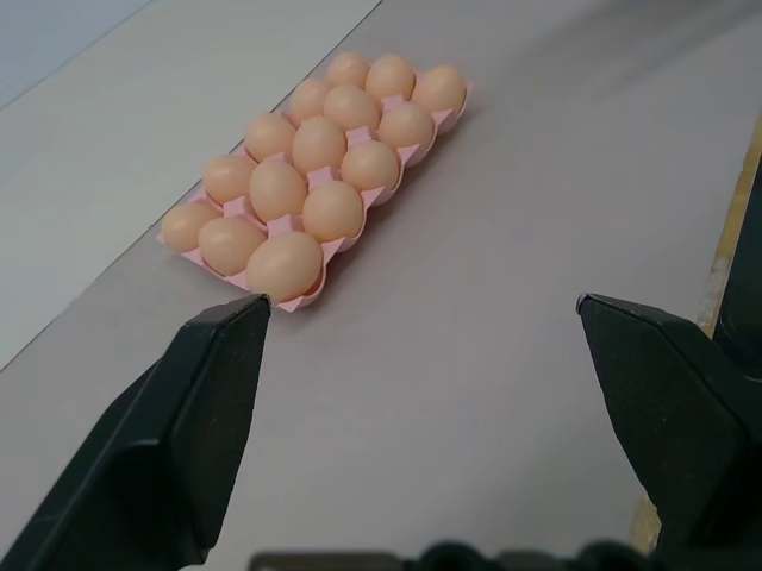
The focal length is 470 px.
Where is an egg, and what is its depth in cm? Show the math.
Pixel: (283, 267)
Edge pixels: (247, 267), (322, 267)
Apparent span = 322 - 247 = 75 px
Physical span ≈ 4.7 cm
Distance = focal length × physical span / apparent span = 470 × 4.7 / 75 = 29.5 cm
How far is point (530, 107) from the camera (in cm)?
37.5
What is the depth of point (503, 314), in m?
0.28
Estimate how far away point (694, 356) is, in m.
0.07
